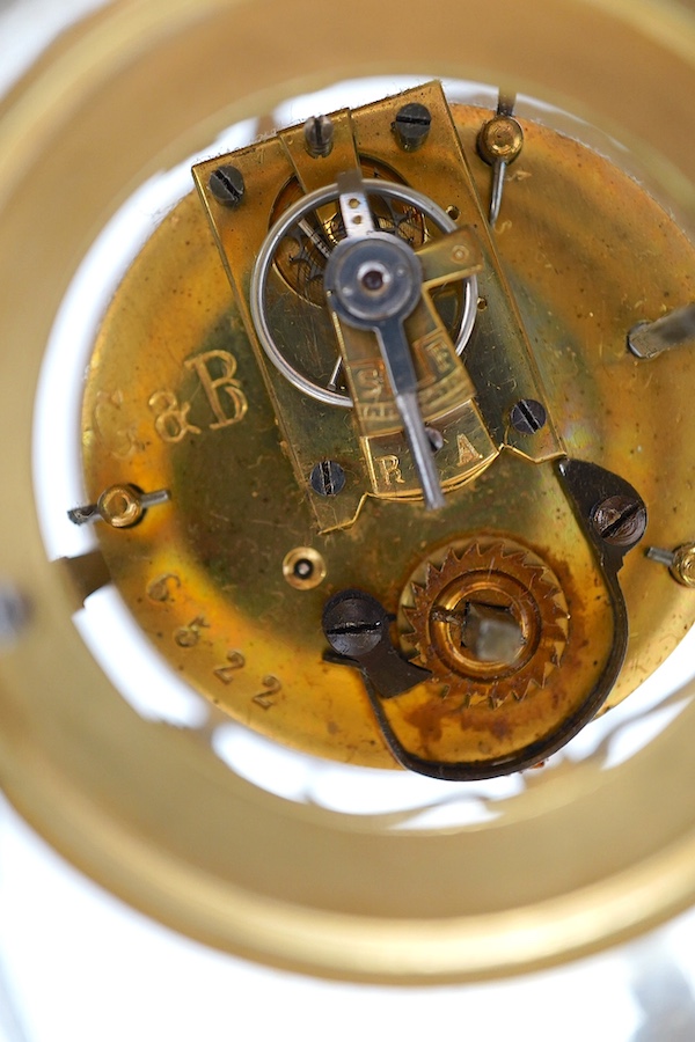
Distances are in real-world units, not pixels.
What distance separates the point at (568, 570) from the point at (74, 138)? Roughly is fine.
6 cm.
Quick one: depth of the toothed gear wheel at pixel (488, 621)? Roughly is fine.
12 cm.
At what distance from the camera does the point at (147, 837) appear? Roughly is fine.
13 cm.
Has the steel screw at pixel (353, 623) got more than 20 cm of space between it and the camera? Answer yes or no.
No.
